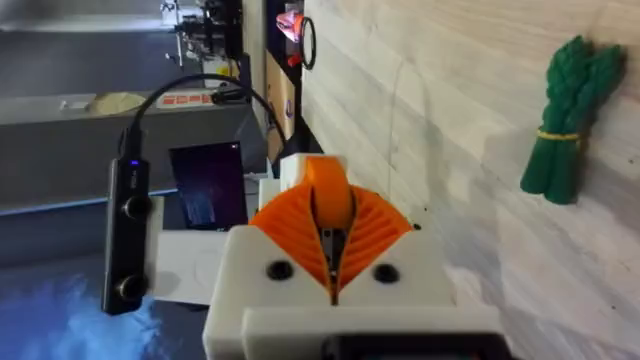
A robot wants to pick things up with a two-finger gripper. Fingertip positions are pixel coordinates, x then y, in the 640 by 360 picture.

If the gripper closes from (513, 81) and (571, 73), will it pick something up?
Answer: No

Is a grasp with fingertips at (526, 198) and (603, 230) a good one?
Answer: No

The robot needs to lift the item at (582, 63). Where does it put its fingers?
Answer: [[531, 118], [614, 178]]

